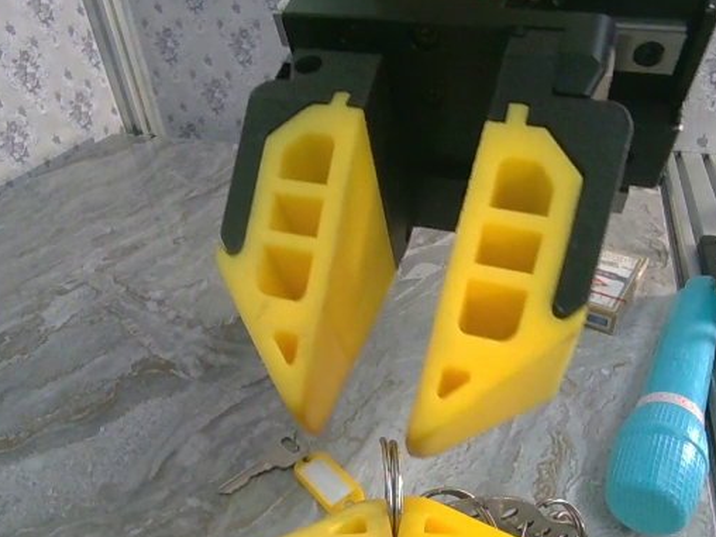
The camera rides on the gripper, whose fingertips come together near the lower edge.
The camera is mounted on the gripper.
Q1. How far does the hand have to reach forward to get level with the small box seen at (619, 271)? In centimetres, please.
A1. 33.3 centimetres forward.

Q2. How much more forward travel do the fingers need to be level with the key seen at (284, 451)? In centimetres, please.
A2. Approximately 19.0 centimetres.

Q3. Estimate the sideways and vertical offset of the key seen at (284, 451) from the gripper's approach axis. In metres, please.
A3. You'd move 0.062 metres left and 0.134 metres down.

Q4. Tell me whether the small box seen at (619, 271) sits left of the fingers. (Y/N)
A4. N.

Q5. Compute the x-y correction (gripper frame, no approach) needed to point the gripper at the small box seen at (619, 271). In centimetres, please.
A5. You'd move 17.6 centimetres right and 7.3 centimetres down.

